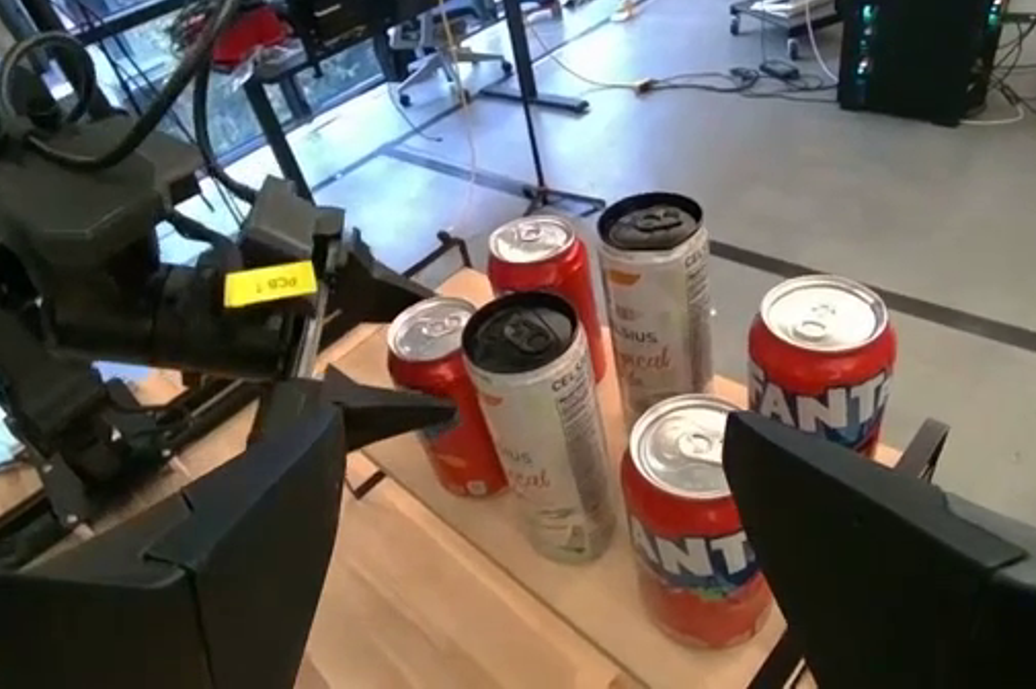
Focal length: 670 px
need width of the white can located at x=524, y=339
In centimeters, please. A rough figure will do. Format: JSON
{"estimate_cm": 5}
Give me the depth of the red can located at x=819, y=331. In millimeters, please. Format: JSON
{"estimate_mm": 304}
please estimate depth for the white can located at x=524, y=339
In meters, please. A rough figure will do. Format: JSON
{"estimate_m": 0.30}
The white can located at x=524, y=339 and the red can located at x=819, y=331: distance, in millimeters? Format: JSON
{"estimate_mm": 136}
